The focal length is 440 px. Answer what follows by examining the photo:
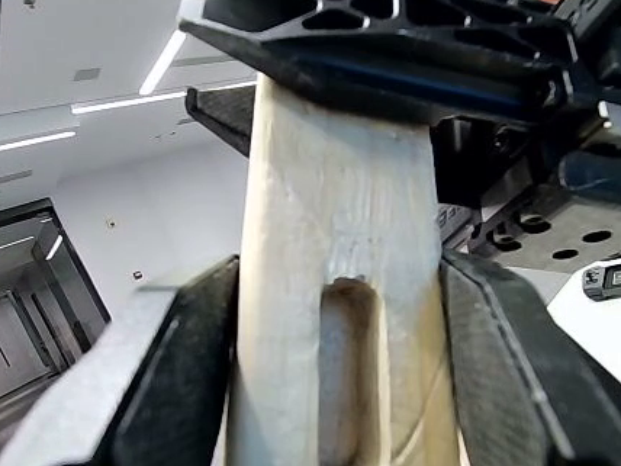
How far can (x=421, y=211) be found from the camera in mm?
88

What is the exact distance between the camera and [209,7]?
95 mm

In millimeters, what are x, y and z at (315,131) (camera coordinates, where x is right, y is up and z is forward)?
(1, 21, 91)

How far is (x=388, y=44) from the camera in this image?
8.8 centimetres

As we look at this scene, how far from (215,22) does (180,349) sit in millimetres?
66

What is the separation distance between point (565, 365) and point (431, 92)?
6.0 cm

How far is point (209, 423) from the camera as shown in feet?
0.24

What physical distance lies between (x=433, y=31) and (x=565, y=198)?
0.04 m

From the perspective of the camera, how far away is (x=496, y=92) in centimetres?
9.2

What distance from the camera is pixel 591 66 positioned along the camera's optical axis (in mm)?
91

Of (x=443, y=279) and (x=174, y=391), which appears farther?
(x=443, y=279)

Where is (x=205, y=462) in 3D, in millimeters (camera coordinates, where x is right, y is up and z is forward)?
(-16, -37, 71)

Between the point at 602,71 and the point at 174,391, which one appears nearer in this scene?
the point at 174,391

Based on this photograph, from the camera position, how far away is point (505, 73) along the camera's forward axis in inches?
3.56

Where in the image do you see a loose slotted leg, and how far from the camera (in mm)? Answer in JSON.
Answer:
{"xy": [340, 180], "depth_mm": 88}

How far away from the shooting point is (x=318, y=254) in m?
0.08

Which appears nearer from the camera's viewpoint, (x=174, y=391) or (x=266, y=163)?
(x=174, y=391)
